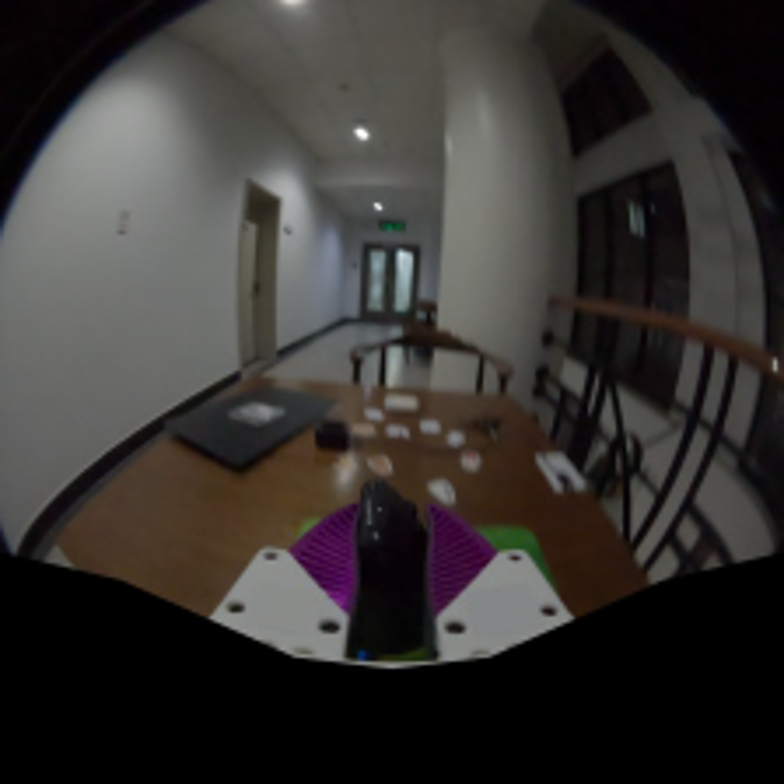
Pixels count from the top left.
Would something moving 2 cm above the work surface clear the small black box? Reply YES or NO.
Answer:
NO
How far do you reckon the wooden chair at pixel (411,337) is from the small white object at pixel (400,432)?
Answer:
91.6 cm
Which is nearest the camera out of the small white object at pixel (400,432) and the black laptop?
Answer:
the black laptop
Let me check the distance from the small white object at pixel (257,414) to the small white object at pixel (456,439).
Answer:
36.3 cm
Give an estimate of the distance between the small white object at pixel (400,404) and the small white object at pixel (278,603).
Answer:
55.8 cm
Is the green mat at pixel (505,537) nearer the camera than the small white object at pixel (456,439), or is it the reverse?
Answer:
the green mat
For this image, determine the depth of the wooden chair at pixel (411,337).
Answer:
139.5 cm
